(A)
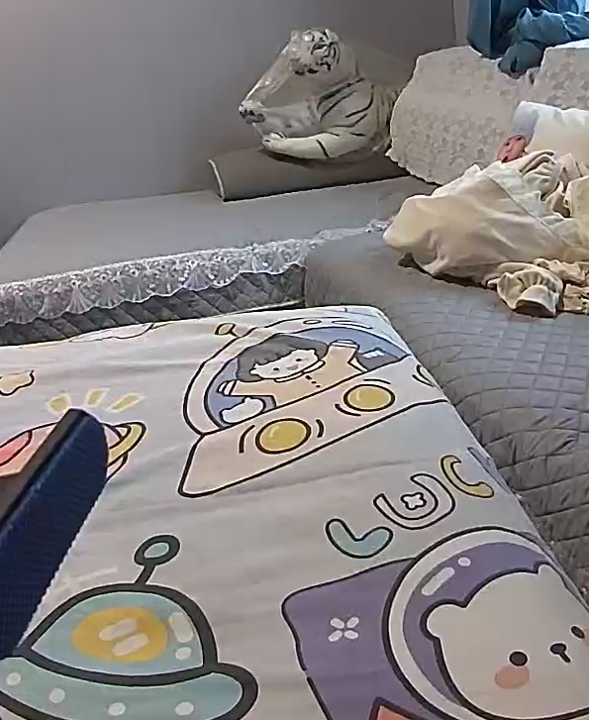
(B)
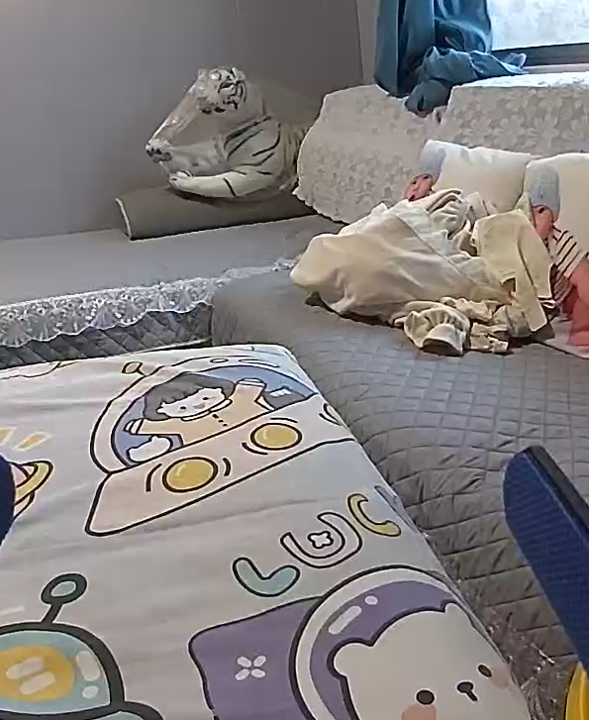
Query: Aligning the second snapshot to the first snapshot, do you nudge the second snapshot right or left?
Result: right
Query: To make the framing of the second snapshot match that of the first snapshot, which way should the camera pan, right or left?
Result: left
